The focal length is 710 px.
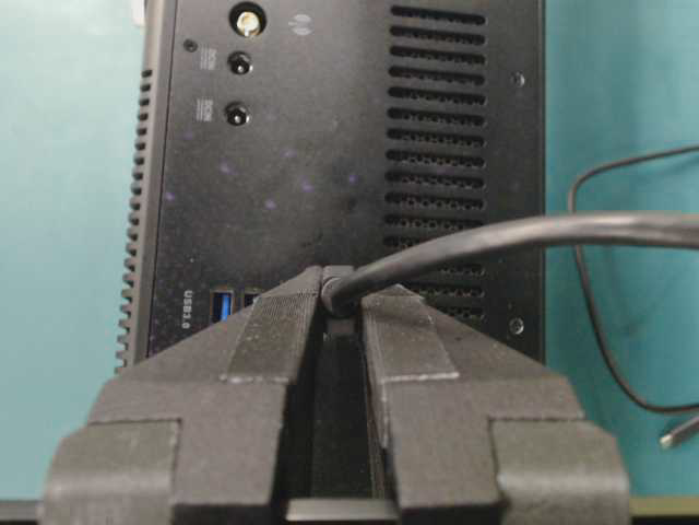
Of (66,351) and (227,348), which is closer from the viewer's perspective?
(227,348)

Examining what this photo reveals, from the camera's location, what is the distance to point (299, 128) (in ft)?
0.635

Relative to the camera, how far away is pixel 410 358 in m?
0.101

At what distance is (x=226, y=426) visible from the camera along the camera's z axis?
0.082 metres

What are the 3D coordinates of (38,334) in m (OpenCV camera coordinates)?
(-0.126, 0.025, 0.291)

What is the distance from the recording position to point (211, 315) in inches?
7.33

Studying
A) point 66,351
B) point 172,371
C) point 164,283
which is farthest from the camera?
point 66,351

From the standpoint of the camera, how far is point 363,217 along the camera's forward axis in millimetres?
197

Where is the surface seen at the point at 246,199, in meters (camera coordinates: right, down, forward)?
(-0.027, -0.020, 0.191)

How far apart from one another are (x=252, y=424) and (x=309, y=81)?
13.2 centimetres

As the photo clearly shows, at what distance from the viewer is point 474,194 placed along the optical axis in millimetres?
202

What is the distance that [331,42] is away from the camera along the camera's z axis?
0.196 metres

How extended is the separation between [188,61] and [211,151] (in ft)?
0.080

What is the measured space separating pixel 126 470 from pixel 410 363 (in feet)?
0.133

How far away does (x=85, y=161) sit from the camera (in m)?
0.302

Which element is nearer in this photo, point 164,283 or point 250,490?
point 250,490

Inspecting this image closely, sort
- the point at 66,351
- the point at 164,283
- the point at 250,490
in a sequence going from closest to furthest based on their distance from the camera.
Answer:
the point at 250,490
the point at 164,283
the point at 66,351

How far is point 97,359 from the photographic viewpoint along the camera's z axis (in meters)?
0.291

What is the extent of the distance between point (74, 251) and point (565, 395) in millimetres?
252

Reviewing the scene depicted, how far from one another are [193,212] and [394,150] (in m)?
0.058

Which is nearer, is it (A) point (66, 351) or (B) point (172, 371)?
(B) point (172, 371)

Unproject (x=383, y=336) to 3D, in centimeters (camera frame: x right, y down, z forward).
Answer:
(0.6, 1.0, 11.2)

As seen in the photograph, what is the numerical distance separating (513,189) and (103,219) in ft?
0.584
